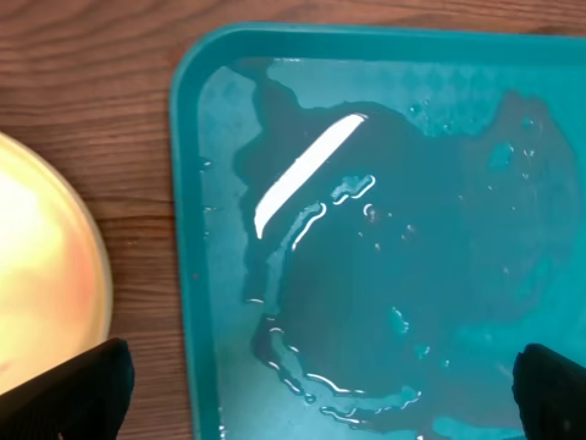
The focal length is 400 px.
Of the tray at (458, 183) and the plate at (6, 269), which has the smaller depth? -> Closer: the plate
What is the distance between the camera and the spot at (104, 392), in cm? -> That's 8.7 cm.
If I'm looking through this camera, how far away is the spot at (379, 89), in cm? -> The spot at (379, 89) sits about 25.3 cm away.
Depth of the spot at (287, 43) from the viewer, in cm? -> Looks like 23.5 cm.
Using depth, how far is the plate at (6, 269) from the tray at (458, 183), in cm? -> Straight line: 27.5 cm.
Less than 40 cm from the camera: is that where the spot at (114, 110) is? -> Yep
